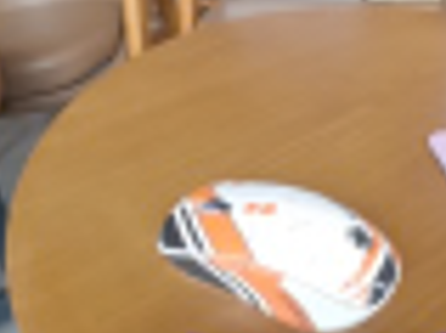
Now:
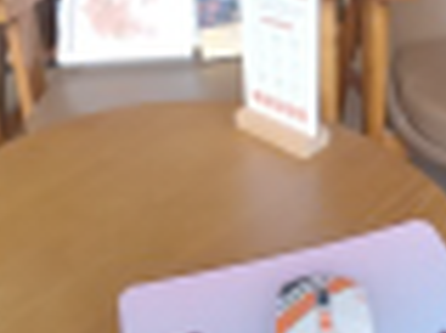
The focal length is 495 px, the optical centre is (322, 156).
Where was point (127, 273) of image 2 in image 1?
[423, 122]
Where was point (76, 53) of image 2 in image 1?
out of view
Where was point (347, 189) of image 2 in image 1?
out of view
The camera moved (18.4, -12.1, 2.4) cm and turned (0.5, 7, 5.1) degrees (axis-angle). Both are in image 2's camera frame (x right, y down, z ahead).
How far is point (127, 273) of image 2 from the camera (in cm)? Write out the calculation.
Match in image 1: (423, 122)
Lens distortion: too large to triangulate
Depth by eye ~ 36.4 cm
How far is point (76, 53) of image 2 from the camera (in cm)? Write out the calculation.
Match in image 1: out of view, so can't triangulate
Depth by eye ~ 89.8 cm
